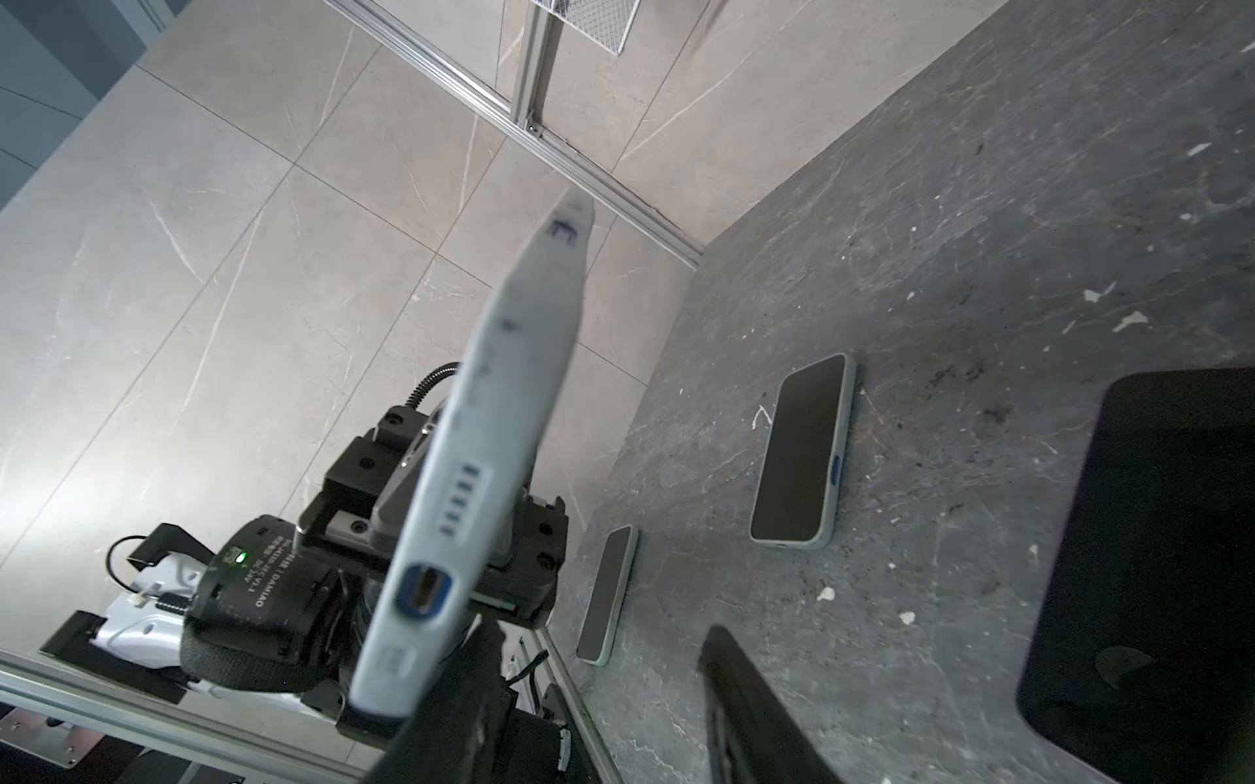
| the phone at <799, 480> camera range (centimetres) | 32.9 |
| longest extent of the phone at <799, 480> (centimetres) | 14.9 |
